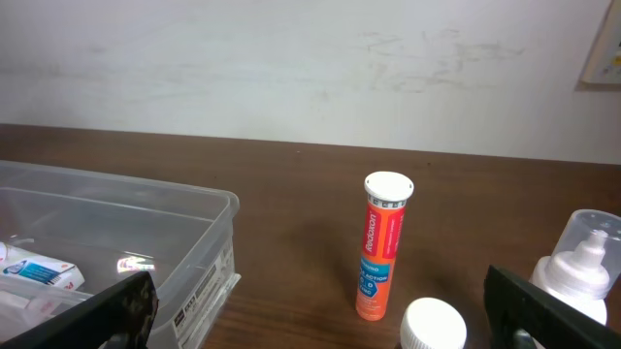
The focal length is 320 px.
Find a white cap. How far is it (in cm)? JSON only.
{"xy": [432, 324], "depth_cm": 15.1}
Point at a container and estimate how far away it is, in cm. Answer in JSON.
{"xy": [389, 187], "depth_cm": 22.0}
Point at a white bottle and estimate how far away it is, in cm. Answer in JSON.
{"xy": [576, 272], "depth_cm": 18.1}
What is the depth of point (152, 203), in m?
0.312
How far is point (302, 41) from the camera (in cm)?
53.7
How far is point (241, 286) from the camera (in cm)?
31.3
